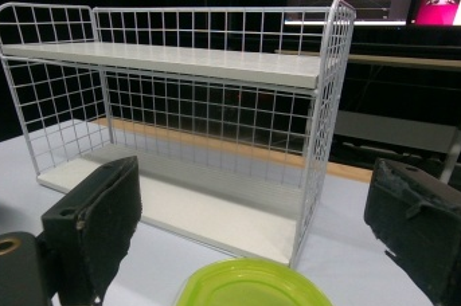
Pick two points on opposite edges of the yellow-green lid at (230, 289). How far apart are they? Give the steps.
Physical span ≈ 9.8 cm
Edge pixels: (182, 289), (320, 289)
Apparent span = 320 - 182 = 138 px
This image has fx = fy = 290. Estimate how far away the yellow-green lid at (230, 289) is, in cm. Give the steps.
Depth = focal length * physical span / apparent span = 290 * 9.8 / 138 = 20.6 cm
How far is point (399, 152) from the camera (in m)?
2.130
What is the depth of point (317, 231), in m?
0.359
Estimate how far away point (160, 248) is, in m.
0.328
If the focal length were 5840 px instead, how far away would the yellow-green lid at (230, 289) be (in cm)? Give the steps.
Depth = focal length * physical span / apparent span = 5840 * 9.8 / 138 = 414.7 cm
